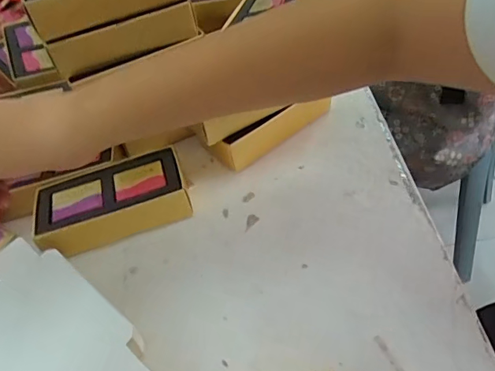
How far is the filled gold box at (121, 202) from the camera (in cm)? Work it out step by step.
Edges: (33, 228), (183, 180)
True size ≈ 12.4 cm
Size in pixels = √((183 - 33)² + (228 - 180)²) = 157 px
Focal length ≈ 450 px
Depth = focal length · true size / size in pixels = 450 · 12.4 / 157 = 35.5 cm
